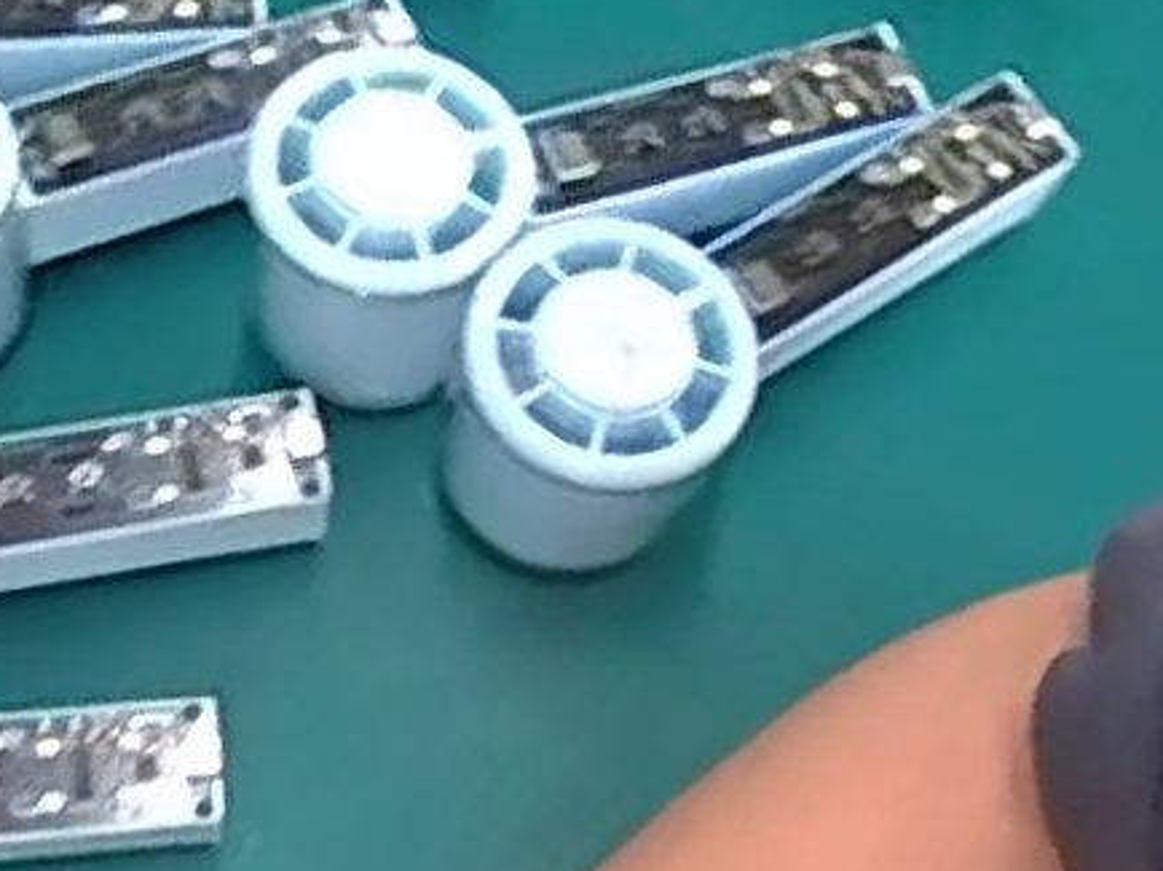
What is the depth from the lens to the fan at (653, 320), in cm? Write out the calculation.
Opposite edges: (472, 533), (1009, 72)
Real size across the view ≈ 15.2 cm
Size in the image = √((1009 − 472)² + (533 − 72)²) = 708 px
Focal length ≈ 1870 px
Depth = focal length × real size ÷ size in the image = 1870 × 15.2 ÷ 708 = 40.1 cm
